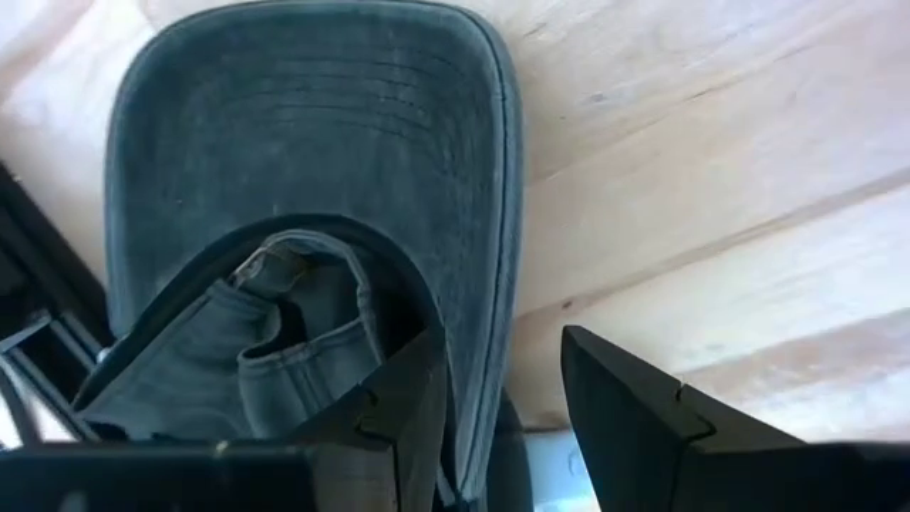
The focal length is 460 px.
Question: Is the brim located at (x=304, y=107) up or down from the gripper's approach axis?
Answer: up

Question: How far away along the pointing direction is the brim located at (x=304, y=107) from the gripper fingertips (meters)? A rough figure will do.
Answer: approx. 0.08 m

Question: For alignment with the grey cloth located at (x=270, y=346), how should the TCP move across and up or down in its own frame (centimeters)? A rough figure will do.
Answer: left by 8 cm; down by 4 cm

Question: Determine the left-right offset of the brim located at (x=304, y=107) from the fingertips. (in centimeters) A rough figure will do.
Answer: left by 7 cm

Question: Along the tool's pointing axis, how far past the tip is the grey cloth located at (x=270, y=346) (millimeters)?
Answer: approx. 61 mm

